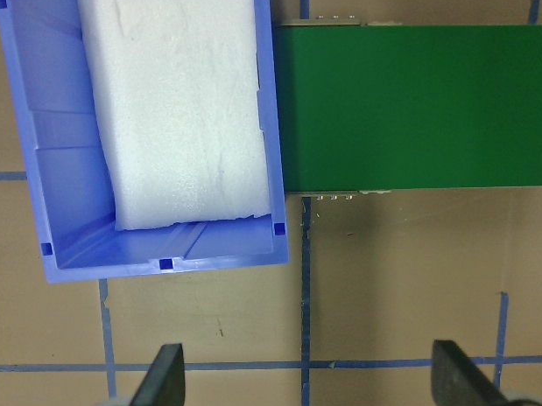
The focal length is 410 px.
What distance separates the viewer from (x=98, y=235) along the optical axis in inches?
15.71

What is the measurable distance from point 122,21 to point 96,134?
0.113 meters

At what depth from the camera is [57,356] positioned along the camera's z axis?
1.611 feet

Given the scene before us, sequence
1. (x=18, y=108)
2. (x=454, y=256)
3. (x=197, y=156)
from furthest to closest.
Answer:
1. (x=454, y=256)
2. (x=197, y=156)
3. (x=18, y=108)

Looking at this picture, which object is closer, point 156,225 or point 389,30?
point 389,30

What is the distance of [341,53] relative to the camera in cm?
36.5

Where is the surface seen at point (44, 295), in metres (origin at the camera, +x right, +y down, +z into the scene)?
(-0.267, 0.109, 0.477)

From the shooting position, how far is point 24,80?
30.8 cm

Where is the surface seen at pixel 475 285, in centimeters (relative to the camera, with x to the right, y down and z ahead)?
(24.3, 9.8, 47.9)

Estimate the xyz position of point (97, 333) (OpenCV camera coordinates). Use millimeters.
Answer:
(-208, 157, 486)

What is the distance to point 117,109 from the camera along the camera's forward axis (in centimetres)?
40.7

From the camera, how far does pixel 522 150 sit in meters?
0.381

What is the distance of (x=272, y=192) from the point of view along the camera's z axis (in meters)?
0.318

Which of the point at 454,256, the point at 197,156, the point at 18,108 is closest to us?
the point at 18,108

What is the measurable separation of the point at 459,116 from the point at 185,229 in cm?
28.5

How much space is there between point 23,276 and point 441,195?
492 millimetres

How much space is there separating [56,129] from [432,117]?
1.088 feet

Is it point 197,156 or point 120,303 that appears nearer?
point 197,156

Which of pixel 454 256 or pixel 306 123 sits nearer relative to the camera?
pixel 306 123

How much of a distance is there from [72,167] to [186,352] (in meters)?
0.259

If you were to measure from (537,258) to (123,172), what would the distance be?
1.568ft

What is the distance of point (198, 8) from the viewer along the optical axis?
393mm

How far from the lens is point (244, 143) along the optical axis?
413mm
